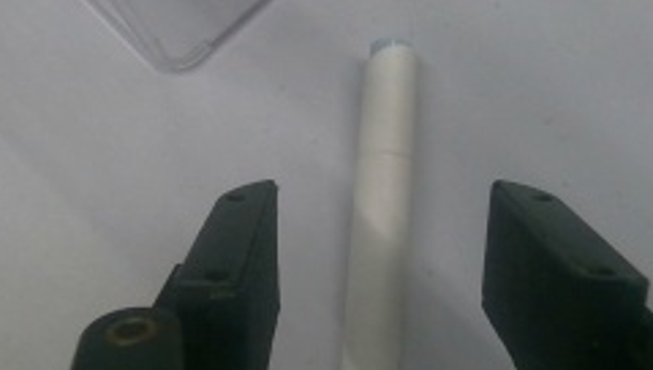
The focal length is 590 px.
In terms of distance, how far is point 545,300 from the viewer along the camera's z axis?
0.255 ft

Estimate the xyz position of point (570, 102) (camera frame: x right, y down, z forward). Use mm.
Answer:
(61, -21, 148)

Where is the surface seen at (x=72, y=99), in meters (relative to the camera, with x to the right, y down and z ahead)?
(-0.063, -0.021, 0.147)

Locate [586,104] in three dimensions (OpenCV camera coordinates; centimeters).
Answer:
(6.5, -2.0, 14.8)

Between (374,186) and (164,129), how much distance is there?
0.176 ft

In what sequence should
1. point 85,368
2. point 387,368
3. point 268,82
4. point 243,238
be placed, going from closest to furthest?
point 85,368
point 243,238
point 387,368
point 268,82

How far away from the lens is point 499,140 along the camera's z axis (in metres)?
0.15

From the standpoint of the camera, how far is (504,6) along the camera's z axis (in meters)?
0.15

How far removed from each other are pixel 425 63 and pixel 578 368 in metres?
0.10

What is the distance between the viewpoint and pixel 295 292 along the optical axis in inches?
5.41

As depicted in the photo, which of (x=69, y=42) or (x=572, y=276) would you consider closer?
(x=572, y=276)

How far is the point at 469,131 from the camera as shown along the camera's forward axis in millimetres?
146

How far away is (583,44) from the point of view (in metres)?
0.15

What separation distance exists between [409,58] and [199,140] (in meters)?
0.05

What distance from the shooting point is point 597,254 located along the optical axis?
2.95 inches

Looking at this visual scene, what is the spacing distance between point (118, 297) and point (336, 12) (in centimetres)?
8.8

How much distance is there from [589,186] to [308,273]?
0.07 meters

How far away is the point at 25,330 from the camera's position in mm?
135

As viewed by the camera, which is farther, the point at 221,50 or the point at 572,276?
the point at 221,50

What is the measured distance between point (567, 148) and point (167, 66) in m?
0.10

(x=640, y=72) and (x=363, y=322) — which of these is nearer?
(x=363, y=322)

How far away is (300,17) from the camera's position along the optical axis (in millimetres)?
152

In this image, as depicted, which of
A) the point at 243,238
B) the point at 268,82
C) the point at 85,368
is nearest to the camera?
the point at 85,368
